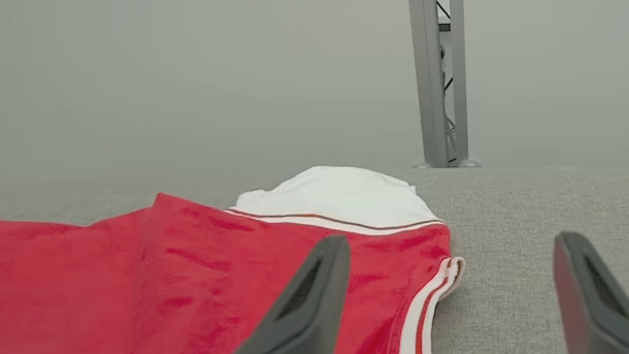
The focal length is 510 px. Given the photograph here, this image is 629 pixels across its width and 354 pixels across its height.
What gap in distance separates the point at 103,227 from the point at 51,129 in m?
0.60

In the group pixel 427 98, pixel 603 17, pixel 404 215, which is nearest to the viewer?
pixel 404 215

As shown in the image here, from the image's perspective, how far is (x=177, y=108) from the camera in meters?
0.84

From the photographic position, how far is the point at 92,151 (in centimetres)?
92.7

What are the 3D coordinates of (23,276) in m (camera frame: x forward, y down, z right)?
(0.359, 0.062, -0.174)

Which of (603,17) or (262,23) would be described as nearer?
(603,17)

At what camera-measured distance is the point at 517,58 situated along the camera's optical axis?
650 mm

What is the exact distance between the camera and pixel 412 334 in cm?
23.3

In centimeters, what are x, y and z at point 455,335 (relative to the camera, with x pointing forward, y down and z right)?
(24.6, 8.0, 6.9)

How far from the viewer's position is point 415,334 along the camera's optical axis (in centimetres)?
23.2

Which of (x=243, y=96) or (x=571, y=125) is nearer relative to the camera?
(x=571, y=125)

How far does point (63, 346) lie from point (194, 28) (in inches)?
22.32

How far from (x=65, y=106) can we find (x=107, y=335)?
69.1cm

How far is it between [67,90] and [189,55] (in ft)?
0.72

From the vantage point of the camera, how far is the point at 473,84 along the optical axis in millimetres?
686

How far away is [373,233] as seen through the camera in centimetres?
33.2

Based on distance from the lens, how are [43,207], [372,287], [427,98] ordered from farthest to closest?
[427,98] > [43,207] > [372,287]

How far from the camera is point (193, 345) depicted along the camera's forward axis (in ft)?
0.86

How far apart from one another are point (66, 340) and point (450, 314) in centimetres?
20.3

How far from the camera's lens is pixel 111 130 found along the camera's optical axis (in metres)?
0.90

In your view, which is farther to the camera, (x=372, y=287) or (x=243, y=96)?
(x=243, y=96)

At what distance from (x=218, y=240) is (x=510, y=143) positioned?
0.51 meters

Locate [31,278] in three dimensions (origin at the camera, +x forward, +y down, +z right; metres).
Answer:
(0.356, 0.063, -0.169)
